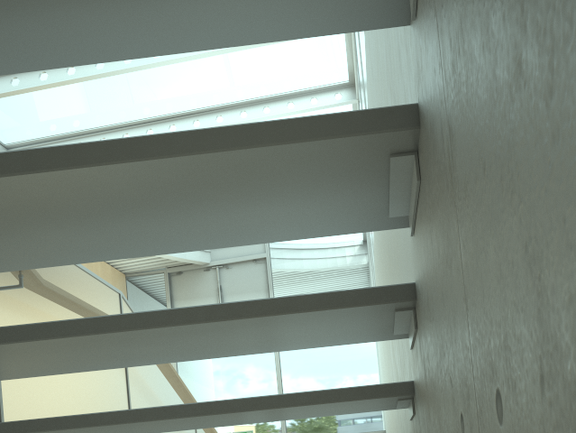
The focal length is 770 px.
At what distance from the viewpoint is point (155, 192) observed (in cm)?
139

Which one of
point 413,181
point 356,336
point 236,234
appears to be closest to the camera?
point 413,181

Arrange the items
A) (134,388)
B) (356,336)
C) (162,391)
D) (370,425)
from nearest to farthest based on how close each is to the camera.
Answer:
(356,336)
(134,388)
(162,391)
(370,425)

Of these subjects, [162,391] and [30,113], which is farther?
[30,113]

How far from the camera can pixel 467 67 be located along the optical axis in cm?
71

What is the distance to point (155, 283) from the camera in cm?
1524

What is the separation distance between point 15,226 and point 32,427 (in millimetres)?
879

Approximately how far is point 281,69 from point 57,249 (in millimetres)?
8293

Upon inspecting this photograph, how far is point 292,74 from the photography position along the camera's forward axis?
32.4ft

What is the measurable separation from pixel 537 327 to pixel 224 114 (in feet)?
33.0

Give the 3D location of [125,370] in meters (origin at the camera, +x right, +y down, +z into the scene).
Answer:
(-0.94, 0.87, 4.44)

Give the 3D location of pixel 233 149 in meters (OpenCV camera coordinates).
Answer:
(-0.08, -0.10, 1.26)

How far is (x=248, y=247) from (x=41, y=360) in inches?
524

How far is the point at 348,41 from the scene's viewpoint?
932 centimetres

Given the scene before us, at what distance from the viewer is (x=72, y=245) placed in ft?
5.34

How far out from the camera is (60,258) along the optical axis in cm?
170

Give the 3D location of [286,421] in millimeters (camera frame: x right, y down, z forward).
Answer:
(-69, 3764, 14100)

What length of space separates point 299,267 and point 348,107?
15.5ft

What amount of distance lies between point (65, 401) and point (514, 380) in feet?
10.7

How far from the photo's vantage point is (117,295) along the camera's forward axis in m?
4.56

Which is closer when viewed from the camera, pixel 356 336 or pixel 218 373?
pixel 356 336

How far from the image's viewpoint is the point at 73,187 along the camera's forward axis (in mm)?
1346
